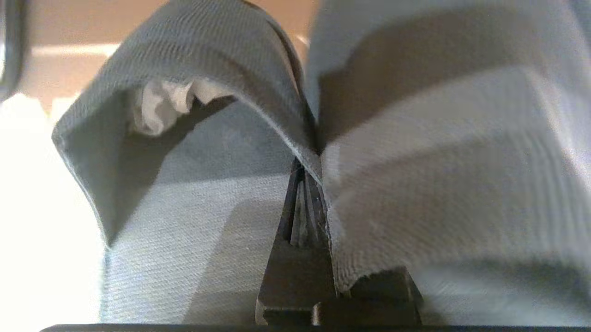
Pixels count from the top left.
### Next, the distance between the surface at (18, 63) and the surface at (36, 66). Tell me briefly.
Around 1.3 centimeters.

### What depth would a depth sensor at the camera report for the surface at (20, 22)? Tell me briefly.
It's about 26.7 centimeters away.

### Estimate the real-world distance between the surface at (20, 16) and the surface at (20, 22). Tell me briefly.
About 0.5 centimeters apart.

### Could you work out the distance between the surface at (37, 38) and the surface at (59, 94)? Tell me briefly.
Around 5.4 centimeters.

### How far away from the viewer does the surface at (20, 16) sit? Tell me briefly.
The depth is 26.7 centimeters.

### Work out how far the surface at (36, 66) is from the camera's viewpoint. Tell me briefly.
Its depth is about 27.4 centimeters.

